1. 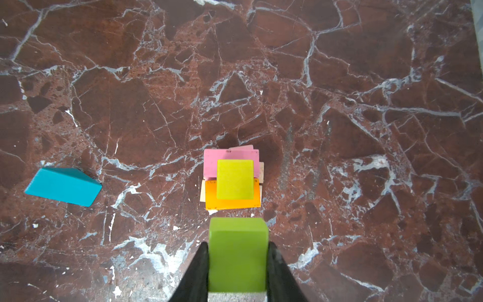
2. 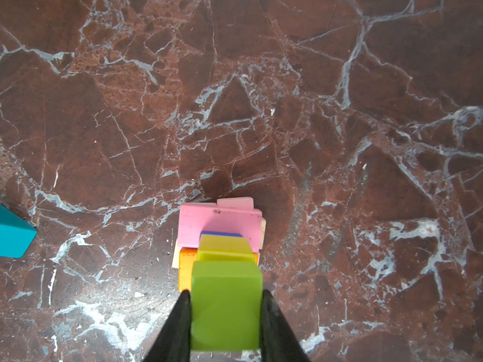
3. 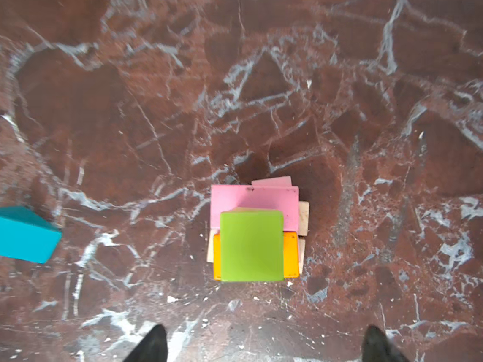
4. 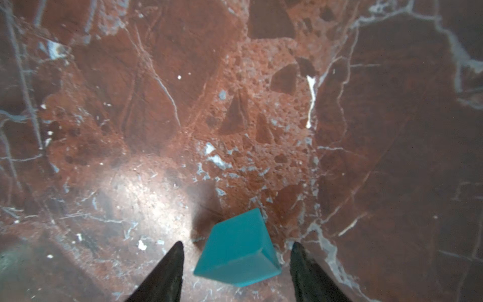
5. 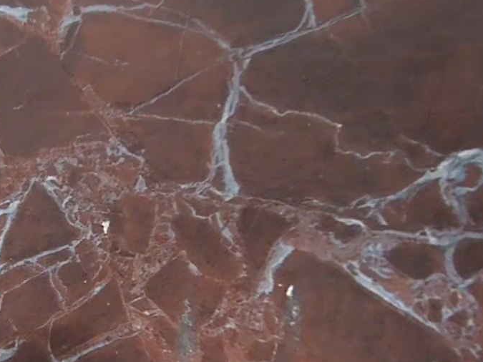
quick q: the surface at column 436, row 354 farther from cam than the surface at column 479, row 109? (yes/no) No.
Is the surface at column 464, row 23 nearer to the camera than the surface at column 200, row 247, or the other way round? The surface at column 200, row 247.
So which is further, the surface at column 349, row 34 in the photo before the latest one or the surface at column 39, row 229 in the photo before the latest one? The surface at column 39, row 229 in the photo before the latest one.
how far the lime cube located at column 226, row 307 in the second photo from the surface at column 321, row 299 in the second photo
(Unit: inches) 6.3 in.
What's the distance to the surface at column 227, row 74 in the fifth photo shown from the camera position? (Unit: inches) 11.9 in.
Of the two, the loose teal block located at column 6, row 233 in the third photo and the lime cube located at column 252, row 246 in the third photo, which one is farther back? The loose teal block.
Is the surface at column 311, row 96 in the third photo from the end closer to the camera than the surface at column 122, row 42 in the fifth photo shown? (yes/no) Yes.
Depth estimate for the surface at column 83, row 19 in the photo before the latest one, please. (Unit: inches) 4.0 in.
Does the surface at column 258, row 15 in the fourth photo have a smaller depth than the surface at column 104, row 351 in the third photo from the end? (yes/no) Yes.
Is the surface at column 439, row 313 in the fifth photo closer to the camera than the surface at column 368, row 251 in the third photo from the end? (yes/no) No.
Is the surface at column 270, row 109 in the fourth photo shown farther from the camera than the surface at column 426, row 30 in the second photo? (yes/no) No.
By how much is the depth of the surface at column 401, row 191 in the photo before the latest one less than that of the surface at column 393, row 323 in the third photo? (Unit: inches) 5.1 in.
